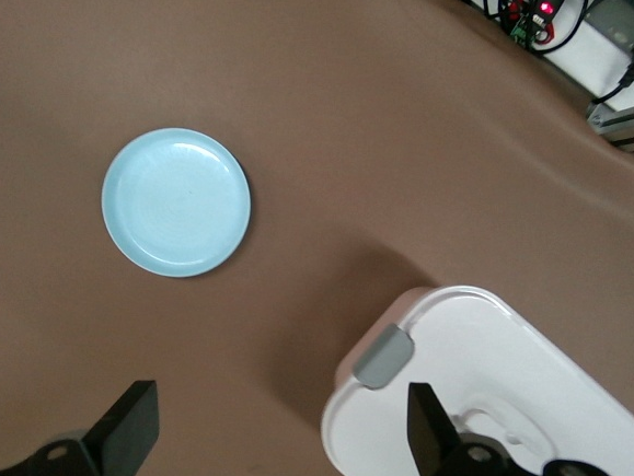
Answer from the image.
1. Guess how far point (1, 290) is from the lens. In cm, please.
I'd estimate 54.5 cm.
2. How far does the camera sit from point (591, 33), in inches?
22.2 in or so.
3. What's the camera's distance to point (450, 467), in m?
Estimated at 0.099 m.
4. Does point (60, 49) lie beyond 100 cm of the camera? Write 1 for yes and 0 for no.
0
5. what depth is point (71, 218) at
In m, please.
About 0.543 m from the camera.
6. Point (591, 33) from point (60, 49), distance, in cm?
It comes to 68.4 cm.
